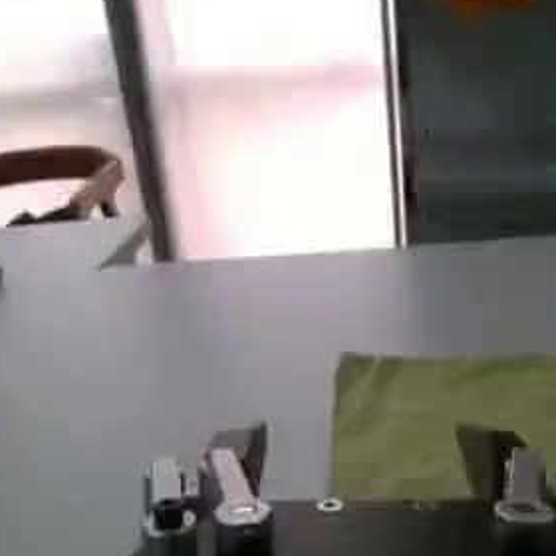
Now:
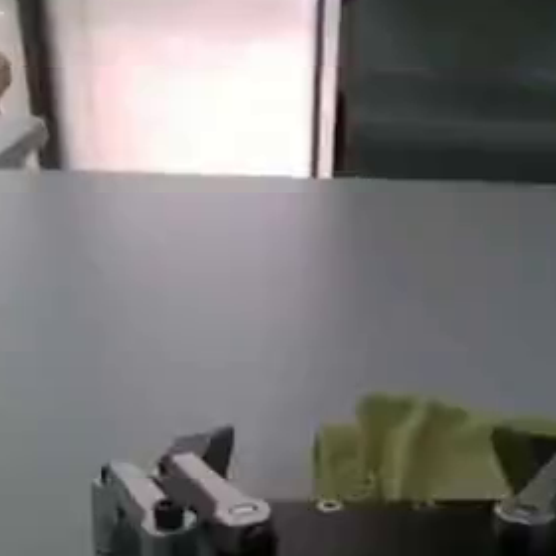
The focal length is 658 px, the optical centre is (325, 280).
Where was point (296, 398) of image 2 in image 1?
[338, 447]
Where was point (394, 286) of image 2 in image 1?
[431, 347]
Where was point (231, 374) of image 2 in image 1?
[289, 430]
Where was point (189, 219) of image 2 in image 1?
[264, 299]
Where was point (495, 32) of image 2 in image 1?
out of view
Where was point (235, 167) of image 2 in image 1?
[326, 231]
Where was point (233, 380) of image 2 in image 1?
[290, 435]
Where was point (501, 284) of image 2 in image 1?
[527, 338]
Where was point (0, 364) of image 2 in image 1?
[118, 431]
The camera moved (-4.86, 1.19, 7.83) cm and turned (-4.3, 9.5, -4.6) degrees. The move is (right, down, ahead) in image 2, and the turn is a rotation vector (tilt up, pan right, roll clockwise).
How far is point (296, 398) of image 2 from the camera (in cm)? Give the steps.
In image 1: (338, 447)
Lens distortion: small
With the camera's turn undone = (338, 447) rotated by (4.3, -9.5, 4.6) degrees = (217, 393)
Parallax in x = 217 − 296 = -79 px
Pixels from centre = 217 − 325 = -108 px
Depth = (focal length × move right − pixels from centre × move ahead) ÷ parallax = (658 × (-4.86) − (-108) × 7.83) ÷ (-79) = (-3197.88 − (-845.64)) ÷ (-79) = -2352.24 ÷ (-79) = 29.8 cm
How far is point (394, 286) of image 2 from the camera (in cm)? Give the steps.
In image 1: (431, 347)
Lens distortion: small
With the camera's turn undone = (431, 347) rotated by (4.3, -9.5, 4.6) degrees = (317, 301)
Parallax in x = 317 − 394 = -77 px
Pixels from centre = 317 − 325 = -8 px
Depth = (focal length × move right − pixels from centre × move ahead) ÷ parallax = (658 × (-4.86) − (-8) × 7.83) ÷ (-77) = (-3197.88 − (-62.64)) ÷ (-77) = -3135.24 ÷ (-77) = 40.7 cm
